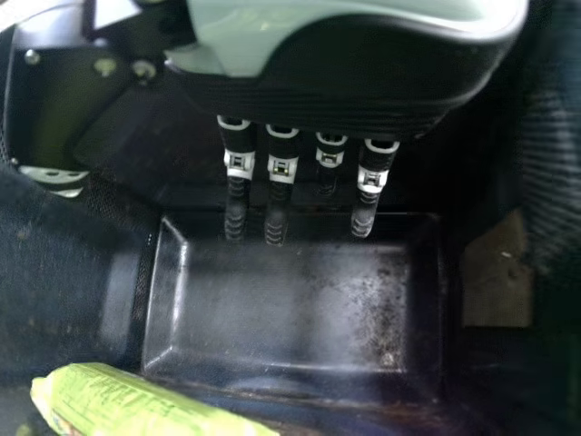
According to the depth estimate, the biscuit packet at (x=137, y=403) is 12.0 cm from the camera.
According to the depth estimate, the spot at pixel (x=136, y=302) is 32.6 cm from the camera.
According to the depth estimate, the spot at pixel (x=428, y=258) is 30.8 cm from the camera.
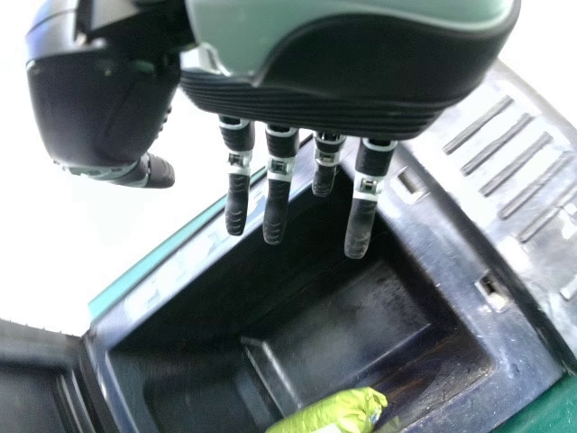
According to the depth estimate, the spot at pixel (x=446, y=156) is 19.8 cm from the camera.
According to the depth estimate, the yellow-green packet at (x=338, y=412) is 27.2 cm from the camera.
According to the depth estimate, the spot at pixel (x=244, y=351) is 52.4 cm from the camera.
